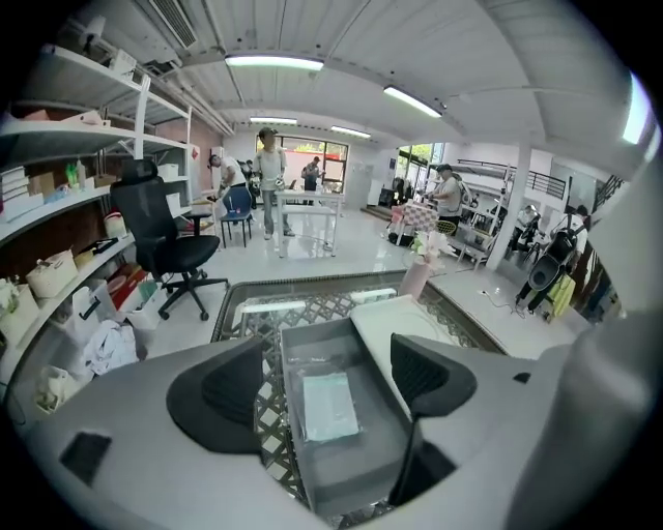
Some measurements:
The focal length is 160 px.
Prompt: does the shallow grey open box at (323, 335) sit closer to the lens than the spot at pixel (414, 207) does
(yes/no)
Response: yes

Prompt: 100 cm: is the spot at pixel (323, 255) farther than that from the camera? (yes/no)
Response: yes

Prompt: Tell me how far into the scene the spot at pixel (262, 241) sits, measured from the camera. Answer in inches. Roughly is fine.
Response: 91 in

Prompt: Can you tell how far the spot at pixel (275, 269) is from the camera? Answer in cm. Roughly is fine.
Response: 167 cm

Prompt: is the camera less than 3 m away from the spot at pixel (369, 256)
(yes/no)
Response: yes

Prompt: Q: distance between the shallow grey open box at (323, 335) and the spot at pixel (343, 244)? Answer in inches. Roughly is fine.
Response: 92 in

